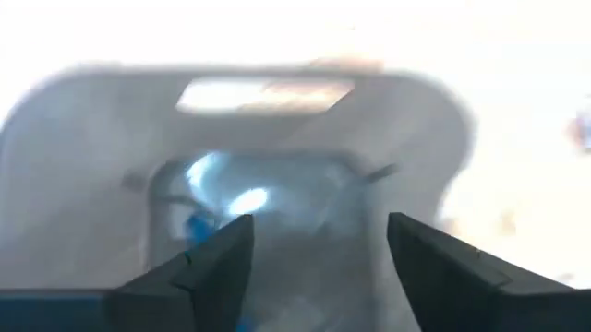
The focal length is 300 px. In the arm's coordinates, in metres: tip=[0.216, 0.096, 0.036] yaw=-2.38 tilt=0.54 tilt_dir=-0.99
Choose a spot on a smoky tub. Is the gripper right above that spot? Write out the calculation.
Smoky tub: pixel (305, 203)
Going straight down, the gripper lands at: (305, 221)
Gap right in the picture ~ -0.001 m
Gap up in the picture ~ 0.011 m
Picture right, in the arm's axes = (cos(yaw), sin(yaw)) = (cos(-2.38), sin(-2.38)) = (-0.724, -0.690)
Picture up, in the arm's axes = (-sin(yaw), cos(yaw)) = (0.690, -0.724)
Move = gap right * picture right + gap up * picture up = -0.001 * (-0.724, -0.690) + 0.011 * (0.690, -0.724) = (0.008, -0.007) m
New position = tip + move = (0.216, 0.096) + (0.008, -0.007) = (0.224, 0.089) m
Length of the move = sqrt(0.008**2 + (-0.007)**2) = 0.011 m
Lined up (within 0.02 m)? 0.011 < 0.02, so yes
